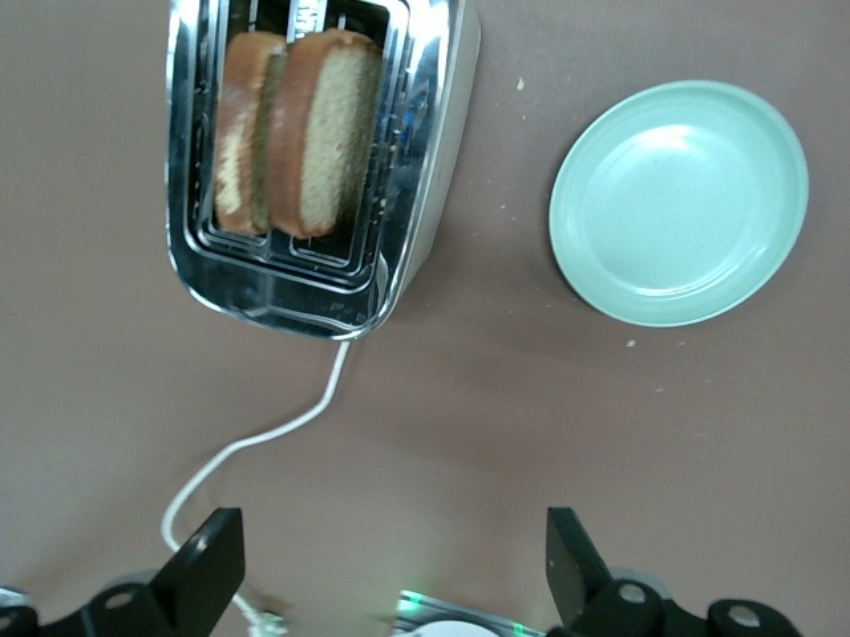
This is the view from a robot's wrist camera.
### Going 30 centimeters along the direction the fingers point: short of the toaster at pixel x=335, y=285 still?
no

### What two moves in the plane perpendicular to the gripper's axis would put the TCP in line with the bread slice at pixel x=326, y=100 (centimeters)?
4.0 to the left and 16.4 up

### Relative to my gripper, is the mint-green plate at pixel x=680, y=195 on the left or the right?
right

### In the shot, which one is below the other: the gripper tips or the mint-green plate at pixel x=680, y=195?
the gripper tips

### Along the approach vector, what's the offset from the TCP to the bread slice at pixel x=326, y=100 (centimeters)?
10.0

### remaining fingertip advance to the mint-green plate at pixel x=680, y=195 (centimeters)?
28.1

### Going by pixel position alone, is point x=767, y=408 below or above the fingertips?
above

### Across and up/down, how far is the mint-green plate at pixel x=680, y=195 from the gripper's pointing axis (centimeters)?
22.2 to the right and 14.7 up

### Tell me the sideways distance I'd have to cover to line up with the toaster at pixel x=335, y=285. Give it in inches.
1.9 to the left

